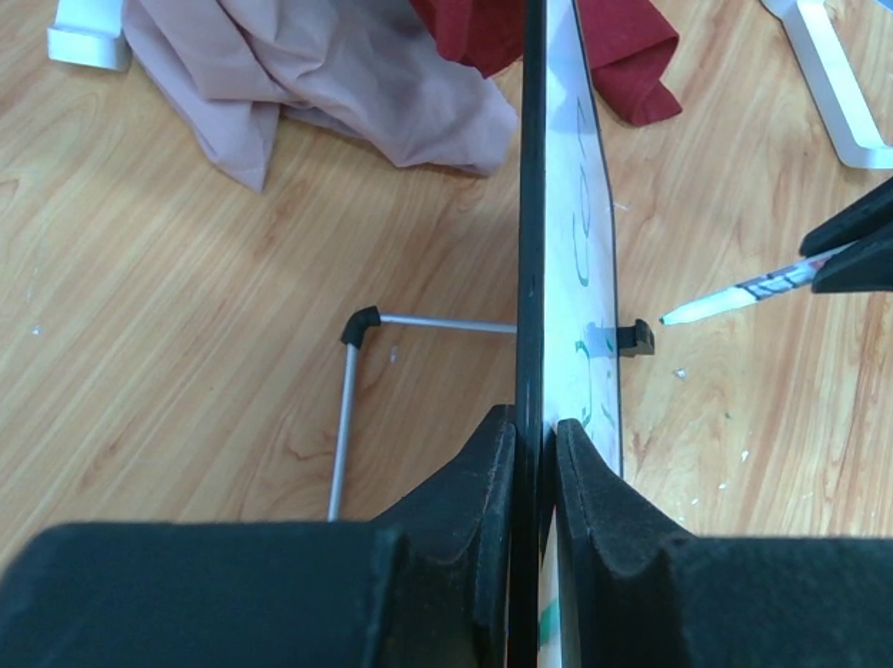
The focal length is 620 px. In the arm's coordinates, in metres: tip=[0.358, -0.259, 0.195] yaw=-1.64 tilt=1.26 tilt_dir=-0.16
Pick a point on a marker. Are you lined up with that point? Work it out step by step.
Marker: pixel (786, 279)
Spot straight below the gripper: (535, 425)
Offset right in the picture ≈ 0.112 m
Offset up in the picture ≈ 0.078 m
Picture right, in the arm's axes = (cos(yaw), sin(yaw)) = (cos(-1.64), sin(-1.64)) = (-0.069, -0.998)
Picture up, in the arm's axes = (-sin(yaw), cos(yaw)) = (0.998, -0.069)
Move = offset right × picture right + offset up × picture up = 0.112 × (-0.069, -0.998) + 0.078 × (0.998, -0.069) = (0.070, -0.117) m
Goal = tip + move = (0.358, -0.259) + (0.070, -0.117) = (0.428, -0.376) m
Distance to move = √(0.070² + (-0.117)²) = 0.136 m
Lined up (within 0.02 m)? 0.136 ≥ 0.02, so no
